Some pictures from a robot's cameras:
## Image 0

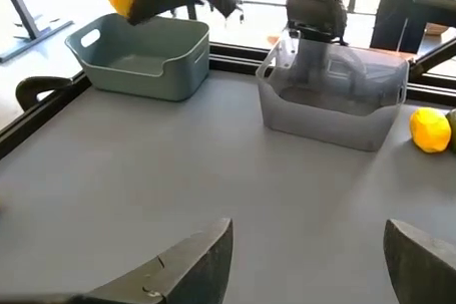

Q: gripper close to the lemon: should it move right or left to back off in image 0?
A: Left.
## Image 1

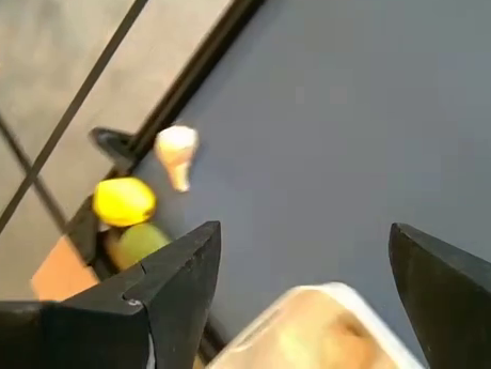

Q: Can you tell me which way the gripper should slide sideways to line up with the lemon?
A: Left.
